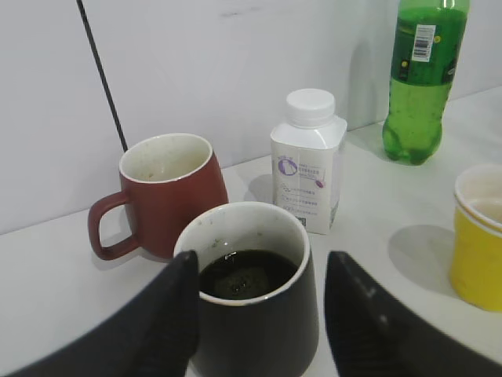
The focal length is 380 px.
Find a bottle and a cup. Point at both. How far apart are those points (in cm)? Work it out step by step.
Bottle: pixel (431, 25), depth ≈ 34.7 cm
Cup: pixel (158, 161), depth ≈ 35.6 cm
Gap across the image ≈ 27.5 cm
Depth gap = 35.6 - 34.7 = 0.9 cm
Total distance = sqrt(gap across the image^2 + depth gap^2) = sqrt(27.5^2 + 0.9^2) = 27.5 cm
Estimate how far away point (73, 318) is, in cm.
29.5
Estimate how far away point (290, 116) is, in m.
0.31
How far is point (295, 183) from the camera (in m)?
0.33
